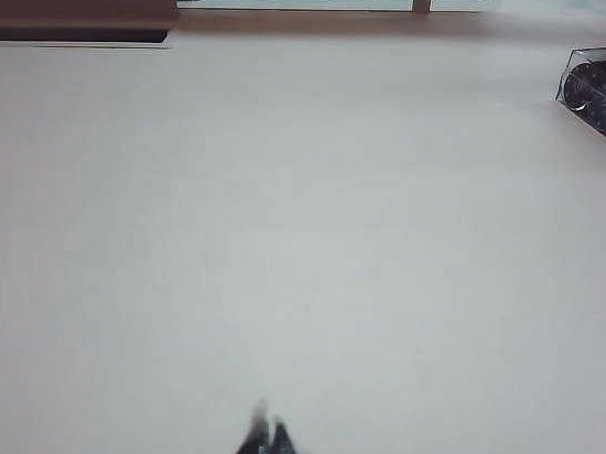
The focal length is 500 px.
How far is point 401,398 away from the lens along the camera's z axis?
0.226 meters

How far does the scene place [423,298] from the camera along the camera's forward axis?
277 mm

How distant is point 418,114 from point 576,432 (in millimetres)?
316

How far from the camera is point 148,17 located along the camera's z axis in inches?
26.14

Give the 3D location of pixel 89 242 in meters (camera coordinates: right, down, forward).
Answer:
(-0.131, 0.010, 0.312)

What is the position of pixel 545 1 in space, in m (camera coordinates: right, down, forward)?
(0.374, -0.347, 0.774)

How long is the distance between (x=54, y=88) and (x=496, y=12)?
23.20 inches

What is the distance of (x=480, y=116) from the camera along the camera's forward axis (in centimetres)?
46.0

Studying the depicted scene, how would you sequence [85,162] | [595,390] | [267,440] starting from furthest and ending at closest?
[85,162], [595,390], [267,440]

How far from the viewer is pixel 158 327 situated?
259mm

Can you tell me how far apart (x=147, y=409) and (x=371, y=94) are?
0.371 meters

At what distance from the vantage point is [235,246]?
0.310 metres

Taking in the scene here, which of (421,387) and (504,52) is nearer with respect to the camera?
(421,387)

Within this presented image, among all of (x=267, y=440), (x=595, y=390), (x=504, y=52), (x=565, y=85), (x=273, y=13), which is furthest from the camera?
(x=273, y=13)

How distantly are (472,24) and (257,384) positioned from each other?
61.5 cm

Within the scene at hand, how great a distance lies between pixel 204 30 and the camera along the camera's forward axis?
2.112 ft

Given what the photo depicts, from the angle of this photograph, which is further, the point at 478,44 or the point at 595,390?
the point at 478,44

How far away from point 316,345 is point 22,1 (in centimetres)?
64.8

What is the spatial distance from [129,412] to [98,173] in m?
0.209

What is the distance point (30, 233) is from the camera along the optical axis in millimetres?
320

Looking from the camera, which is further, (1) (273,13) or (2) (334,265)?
(1) (273,13)

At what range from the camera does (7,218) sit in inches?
13.04

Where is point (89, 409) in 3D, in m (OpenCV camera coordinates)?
(-0.093, 0.080, 0.222)
